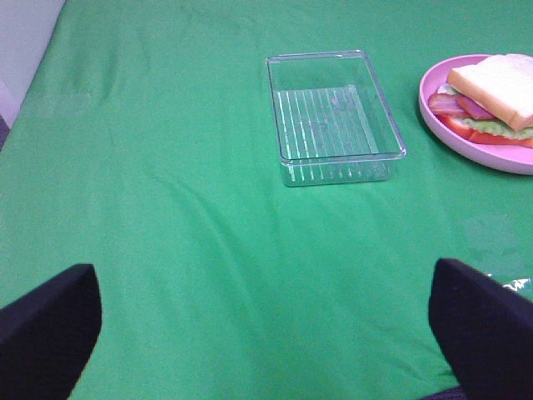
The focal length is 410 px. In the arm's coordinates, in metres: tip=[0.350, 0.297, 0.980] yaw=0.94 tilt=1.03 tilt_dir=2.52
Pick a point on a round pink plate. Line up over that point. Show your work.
Round pink plate: at (510, 158)
Spot straight below the gripper: below the picture
Offset right in the picture ≈ 0.268 m
Offset up in the picture ≈ 0.250 m
Picture right, in the arm's axes = (cos(yaw), sin(yaw)) = (cos(0.94), sin(0.94)) = (0.590, 0.808)
Picture up, in the arm's axes = (-sin(yaw), cos(yaw)) = (-0.808, 0.590)
Move = offset right × picture right + offset up × picture up = 0.268 × (0.590, 0.808) + 0.250 × (-0.808, 0.590) = (-0.044, 0.364) m
New position = tip + move = (0.350, 0.297) + (-0.044, 0.364) = (0.306, 0.661) m
Length of the move = √((-0.044)² + 0.364²) = 0.367 m
Lined up before moving (within 0.02 m)? 0.367 ≥ 0.02, so no
